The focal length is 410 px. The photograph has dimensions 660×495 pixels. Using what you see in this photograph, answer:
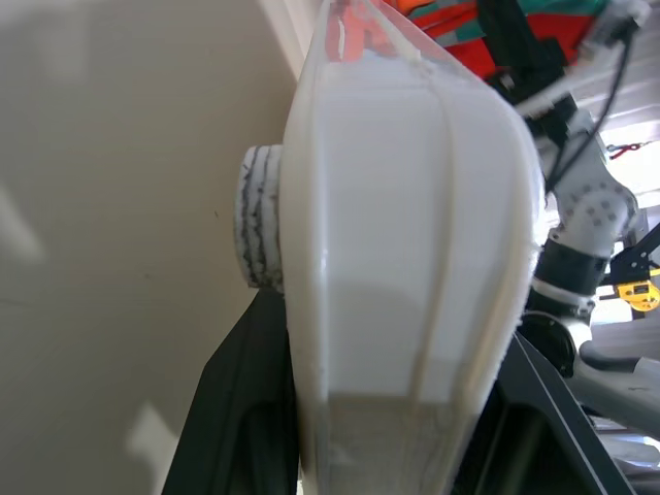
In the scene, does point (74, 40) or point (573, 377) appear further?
point (573, 377)

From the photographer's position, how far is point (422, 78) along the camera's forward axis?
64 millimetres

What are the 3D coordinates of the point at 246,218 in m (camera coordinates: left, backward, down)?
(0.012, -0.061, -0.005)

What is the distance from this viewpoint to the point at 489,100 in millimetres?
60

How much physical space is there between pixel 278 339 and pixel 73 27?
8.0 centimetres

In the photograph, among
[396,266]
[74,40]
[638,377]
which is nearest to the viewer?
[396,266]

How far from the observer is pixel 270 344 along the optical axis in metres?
0.07

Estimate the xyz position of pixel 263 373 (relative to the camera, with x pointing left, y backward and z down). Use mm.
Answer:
(11, -65, 20)

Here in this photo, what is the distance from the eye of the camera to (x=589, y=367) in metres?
0.34

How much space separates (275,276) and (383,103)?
0.03 meters

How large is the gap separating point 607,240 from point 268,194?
0.33 meters

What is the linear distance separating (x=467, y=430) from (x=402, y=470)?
0.01 meters

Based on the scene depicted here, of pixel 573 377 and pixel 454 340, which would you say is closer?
pixel 454 340

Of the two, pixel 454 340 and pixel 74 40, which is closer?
pixel 454 340

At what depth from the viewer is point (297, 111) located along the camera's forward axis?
61 mm

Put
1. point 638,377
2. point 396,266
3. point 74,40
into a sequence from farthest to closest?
point 638,377
point 74,40
point 396,266

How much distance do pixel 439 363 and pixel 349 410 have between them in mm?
15

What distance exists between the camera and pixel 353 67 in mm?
68

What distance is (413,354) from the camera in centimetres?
5.6

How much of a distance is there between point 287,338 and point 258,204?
2.5 cm

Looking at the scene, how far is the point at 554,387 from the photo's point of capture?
0.07m

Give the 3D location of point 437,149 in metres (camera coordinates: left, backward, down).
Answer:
(-0.015, -0.056, -0.014)

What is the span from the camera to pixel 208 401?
6.2 cm
